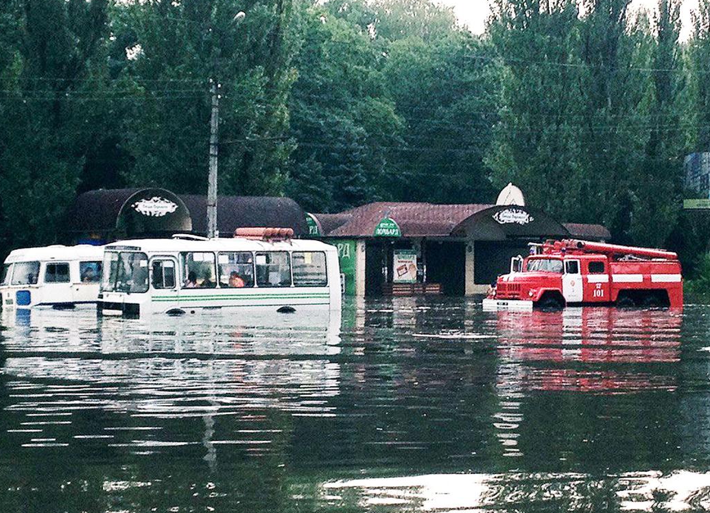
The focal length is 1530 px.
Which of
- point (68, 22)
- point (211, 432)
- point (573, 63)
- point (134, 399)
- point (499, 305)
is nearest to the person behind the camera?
point (211, 432)

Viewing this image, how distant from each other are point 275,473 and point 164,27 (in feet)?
164

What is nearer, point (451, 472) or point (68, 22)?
point (451, 472)

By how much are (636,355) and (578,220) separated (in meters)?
43.6

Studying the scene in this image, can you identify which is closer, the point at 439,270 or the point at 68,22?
the point at 68,22

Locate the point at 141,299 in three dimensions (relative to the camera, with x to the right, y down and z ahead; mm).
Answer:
(-5634, 1123, 40371)

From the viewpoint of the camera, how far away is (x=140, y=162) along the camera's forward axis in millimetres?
60310

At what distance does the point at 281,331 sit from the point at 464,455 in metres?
20.4

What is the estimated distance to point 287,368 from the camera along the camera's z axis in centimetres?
2241

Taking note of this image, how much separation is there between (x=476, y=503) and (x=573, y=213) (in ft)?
196

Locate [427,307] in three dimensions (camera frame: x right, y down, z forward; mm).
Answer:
(2412, 1700, 51150)

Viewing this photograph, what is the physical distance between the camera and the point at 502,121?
236 feet

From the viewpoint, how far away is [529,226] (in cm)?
6547

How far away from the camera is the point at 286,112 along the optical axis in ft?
202

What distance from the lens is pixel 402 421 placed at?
15.5m

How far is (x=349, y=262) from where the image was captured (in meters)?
67.2

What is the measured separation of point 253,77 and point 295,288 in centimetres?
1857

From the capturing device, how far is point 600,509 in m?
9.92

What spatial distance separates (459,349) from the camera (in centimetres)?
2790

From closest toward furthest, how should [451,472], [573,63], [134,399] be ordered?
[451,472] → [134,399] → [573,63]

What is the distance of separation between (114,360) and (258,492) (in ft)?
45.4

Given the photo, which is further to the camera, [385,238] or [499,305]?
[385,238]

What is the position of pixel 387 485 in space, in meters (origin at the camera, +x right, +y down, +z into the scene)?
(0.24, 1.64, 10.98)
